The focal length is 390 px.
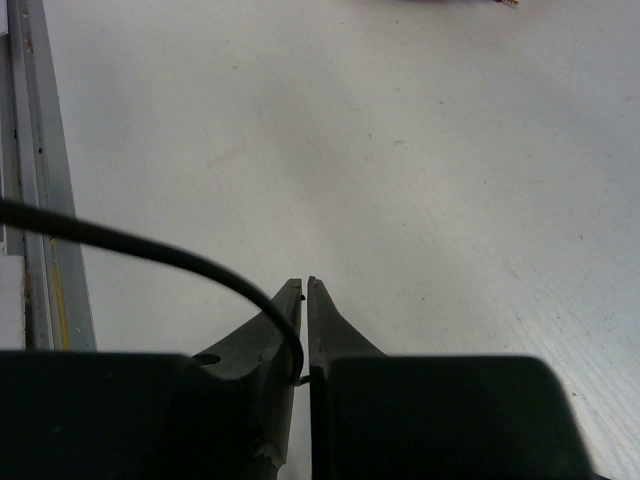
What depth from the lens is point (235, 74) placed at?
0.295 meters

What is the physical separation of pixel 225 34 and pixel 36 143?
173mm

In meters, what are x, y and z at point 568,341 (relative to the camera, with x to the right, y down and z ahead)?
(0.116, 0.045, 0.182)

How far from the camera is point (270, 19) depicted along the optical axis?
0.325 metres

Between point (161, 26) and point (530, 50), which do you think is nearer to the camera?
point (530, 50)

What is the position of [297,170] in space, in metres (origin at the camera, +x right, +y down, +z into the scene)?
(-0.014, -0.047, 0.245)

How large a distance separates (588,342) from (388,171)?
13.6cm

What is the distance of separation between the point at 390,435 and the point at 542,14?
1.205ft

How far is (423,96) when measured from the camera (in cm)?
26.6

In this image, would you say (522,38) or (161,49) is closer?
(522,38)

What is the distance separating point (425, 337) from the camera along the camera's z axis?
189 millimetres

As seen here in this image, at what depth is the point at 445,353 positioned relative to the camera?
18.4 centimetres

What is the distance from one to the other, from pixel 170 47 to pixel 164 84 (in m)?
0.046

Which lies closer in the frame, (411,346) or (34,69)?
(411,346)

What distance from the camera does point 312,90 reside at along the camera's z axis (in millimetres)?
279

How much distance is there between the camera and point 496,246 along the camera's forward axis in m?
0.208

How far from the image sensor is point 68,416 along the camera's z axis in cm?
3.0
